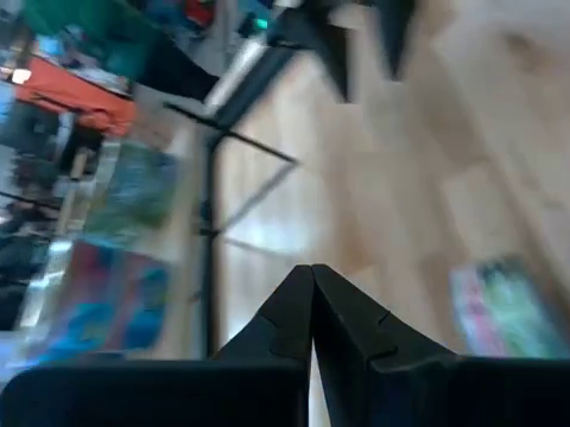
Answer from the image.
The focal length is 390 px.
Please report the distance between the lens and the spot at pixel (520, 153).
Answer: That's 262 millimeters.
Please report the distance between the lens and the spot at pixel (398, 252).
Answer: That's 320 millimeters.
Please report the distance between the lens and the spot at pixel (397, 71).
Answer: That's 269 millimeters.
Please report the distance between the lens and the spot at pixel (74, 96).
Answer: That's 3916 millimeters.
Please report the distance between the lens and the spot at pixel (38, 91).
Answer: That's 3791 millimeters.
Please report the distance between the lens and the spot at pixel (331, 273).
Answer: That's 100 millimeters.
